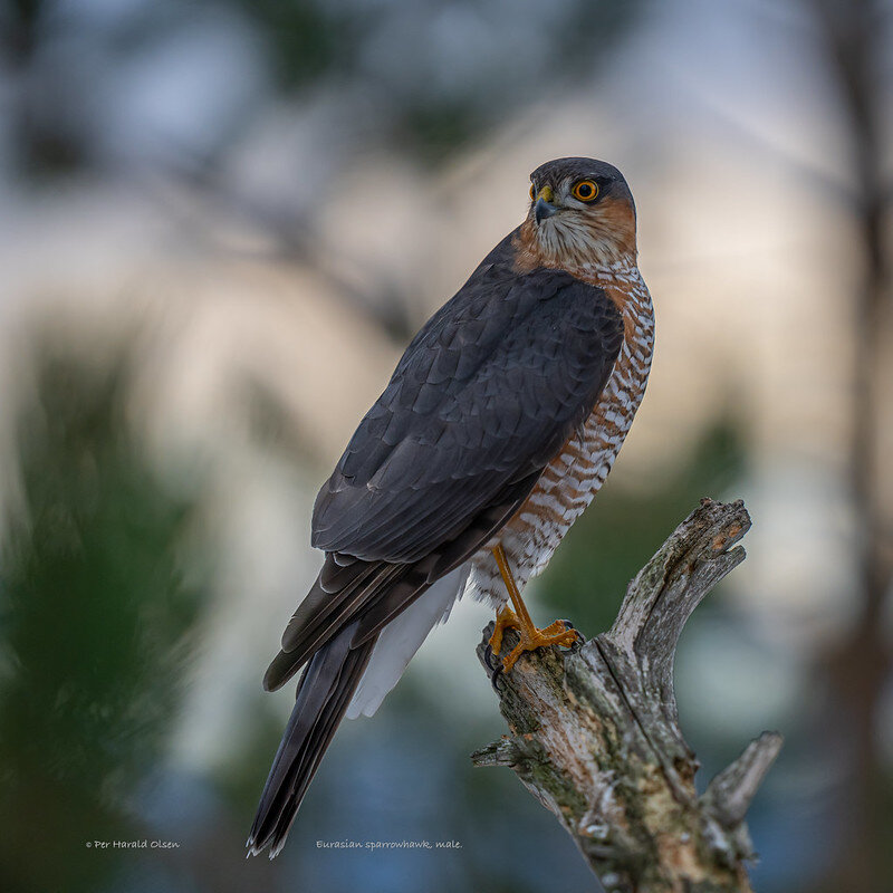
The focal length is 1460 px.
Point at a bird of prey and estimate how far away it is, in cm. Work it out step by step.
Location: (471, 466)
Opposite edges: (248, 845), (627, 186)
Span in the image = sqrt((627 - 248)^2 + (845 - 186)^2) = 760 px
Physical span: about 27.5 cm
Distance = focal length * physical span / span in the image = 1460 * 27.5 / 760 = 52.8 cm
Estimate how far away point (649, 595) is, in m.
0.496
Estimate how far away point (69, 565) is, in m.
0.530
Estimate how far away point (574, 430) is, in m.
0.522
